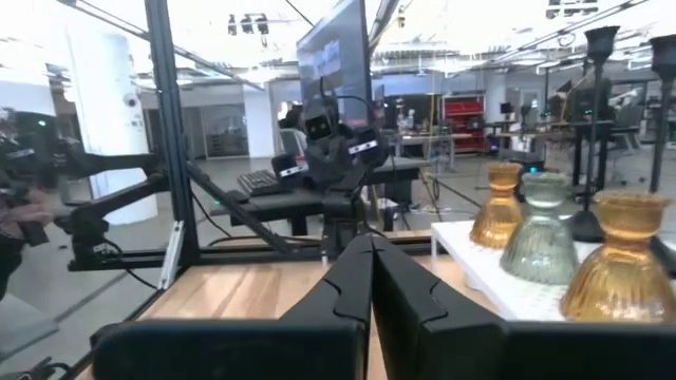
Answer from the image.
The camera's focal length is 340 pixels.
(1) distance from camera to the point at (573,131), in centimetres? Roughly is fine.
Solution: Approx. 413 centimetres
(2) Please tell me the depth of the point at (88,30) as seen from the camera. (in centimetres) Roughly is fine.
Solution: Approx. 336 centimetres
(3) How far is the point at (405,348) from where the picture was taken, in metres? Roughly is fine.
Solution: Approx. 0.07 metres
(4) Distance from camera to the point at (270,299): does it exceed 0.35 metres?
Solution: Yes
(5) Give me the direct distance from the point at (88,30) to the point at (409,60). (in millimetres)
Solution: Approx. 3769 millimetres
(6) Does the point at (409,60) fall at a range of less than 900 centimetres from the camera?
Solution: Yes
